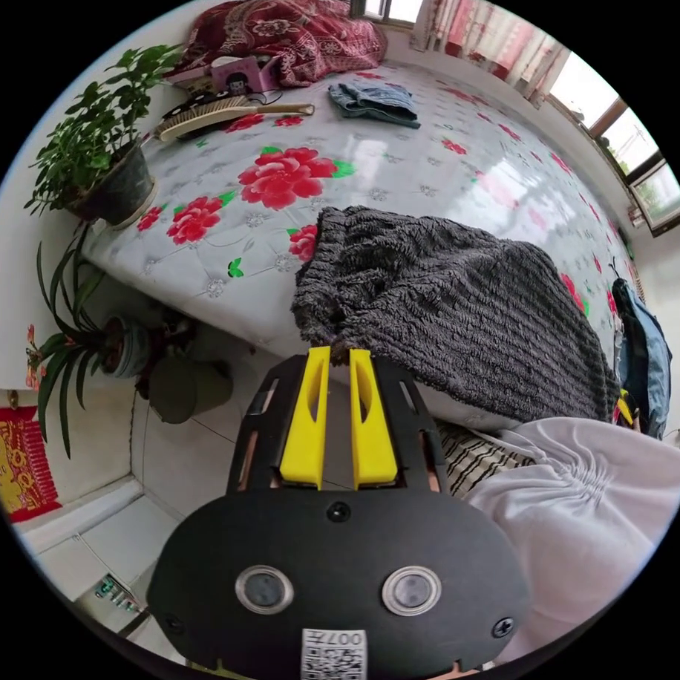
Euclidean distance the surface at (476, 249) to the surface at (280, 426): 31.3 cm
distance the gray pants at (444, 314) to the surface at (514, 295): 14.6 cm
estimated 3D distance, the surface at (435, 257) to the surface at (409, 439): 23.8 cm
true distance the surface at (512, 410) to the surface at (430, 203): 34.9 cm
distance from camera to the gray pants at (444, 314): 21.9 cm
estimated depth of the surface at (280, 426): 7.3 cm
